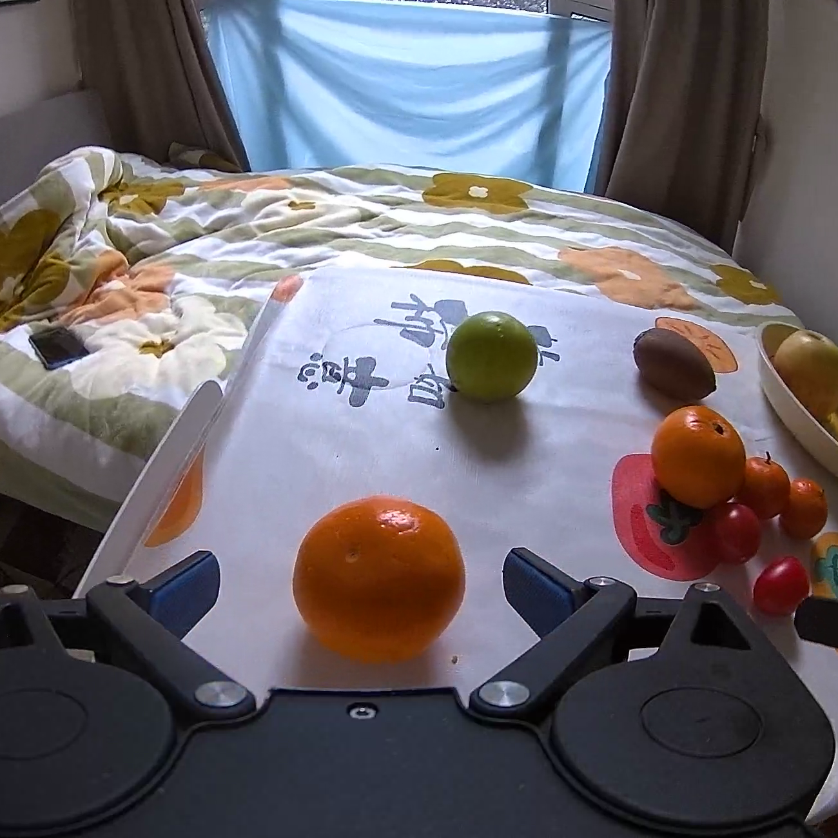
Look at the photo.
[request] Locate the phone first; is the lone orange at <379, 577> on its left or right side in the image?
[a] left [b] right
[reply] [b]
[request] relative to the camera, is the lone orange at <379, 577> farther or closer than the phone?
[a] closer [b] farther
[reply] [a]
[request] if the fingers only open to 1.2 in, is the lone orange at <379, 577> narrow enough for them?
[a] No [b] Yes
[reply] [a]
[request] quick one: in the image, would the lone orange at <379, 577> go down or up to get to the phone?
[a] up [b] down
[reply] [a]
